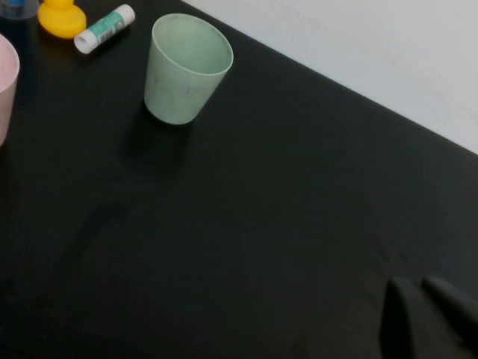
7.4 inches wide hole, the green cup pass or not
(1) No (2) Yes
(2) Yes
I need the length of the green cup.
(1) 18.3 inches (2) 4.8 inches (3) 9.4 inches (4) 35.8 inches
(2) 4.8 inches
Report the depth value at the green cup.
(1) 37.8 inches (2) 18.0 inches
(2) 18.0 inches
